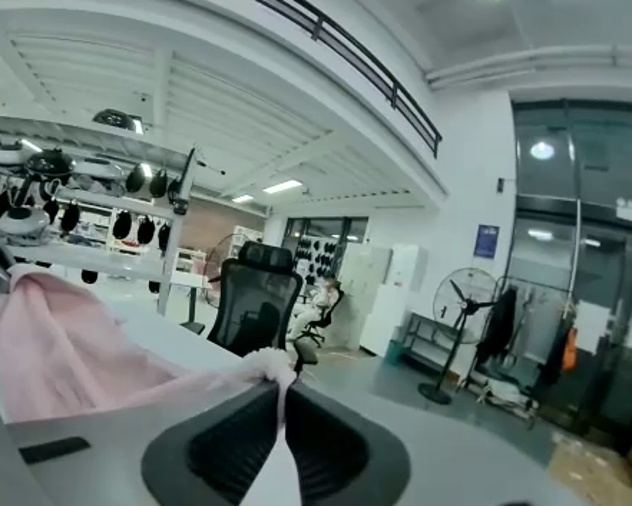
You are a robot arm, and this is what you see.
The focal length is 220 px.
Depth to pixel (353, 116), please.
1.843 m

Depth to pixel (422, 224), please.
3.338 m

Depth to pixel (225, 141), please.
2.940 m

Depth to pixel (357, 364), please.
2.408 m

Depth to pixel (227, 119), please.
2.399 m

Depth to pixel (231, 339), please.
1.139 m

